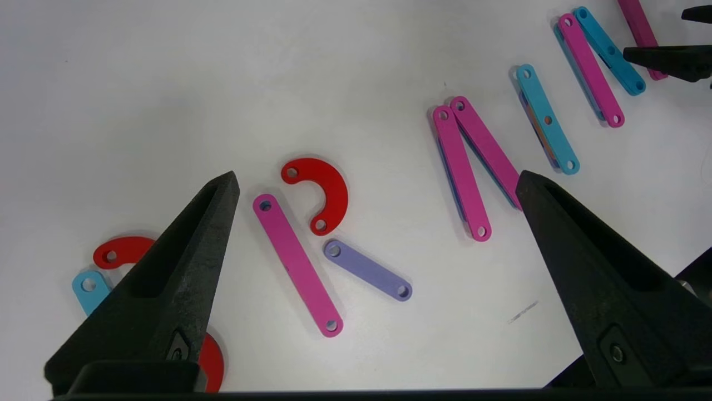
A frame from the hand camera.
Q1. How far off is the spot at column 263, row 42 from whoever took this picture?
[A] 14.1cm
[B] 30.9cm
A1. B

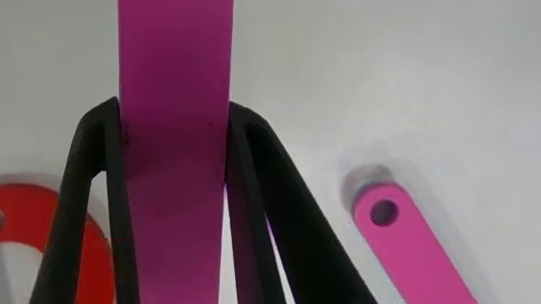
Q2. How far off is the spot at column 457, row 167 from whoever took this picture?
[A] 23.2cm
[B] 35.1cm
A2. A

